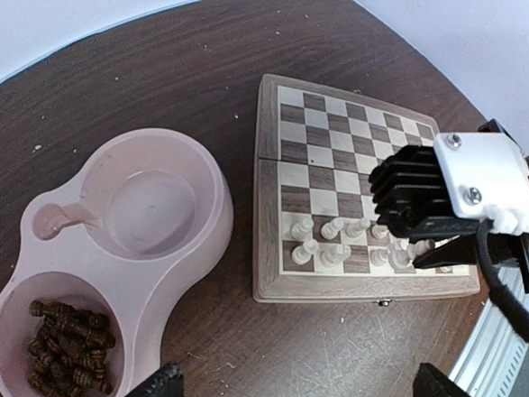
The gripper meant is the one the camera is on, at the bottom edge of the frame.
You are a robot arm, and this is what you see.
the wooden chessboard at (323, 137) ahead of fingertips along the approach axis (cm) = 30
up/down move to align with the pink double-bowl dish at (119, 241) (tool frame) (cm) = 3 down
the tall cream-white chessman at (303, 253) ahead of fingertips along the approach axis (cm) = 18
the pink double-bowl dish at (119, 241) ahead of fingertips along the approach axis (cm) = 16
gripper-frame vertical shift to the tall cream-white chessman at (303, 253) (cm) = 5 down
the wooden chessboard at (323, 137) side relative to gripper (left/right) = right
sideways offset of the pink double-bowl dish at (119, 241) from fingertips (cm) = 17 left
